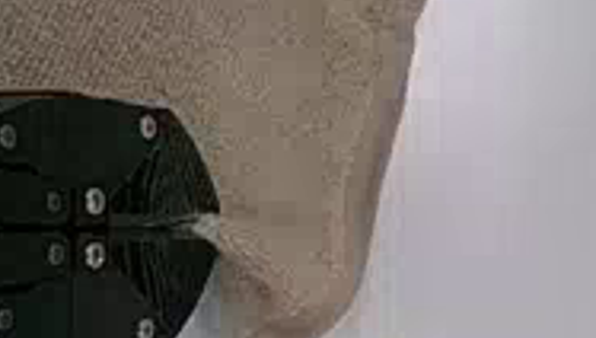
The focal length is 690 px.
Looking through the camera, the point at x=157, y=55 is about 238 mm away.
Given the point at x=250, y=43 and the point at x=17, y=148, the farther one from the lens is the point at x=250, y=43.
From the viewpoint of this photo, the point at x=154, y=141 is 195 mm away.
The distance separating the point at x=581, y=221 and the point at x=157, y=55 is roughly 197 mm.
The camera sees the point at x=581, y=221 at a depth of 306 mm.
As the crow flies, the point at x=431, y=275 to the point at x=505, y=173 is 63 mm.
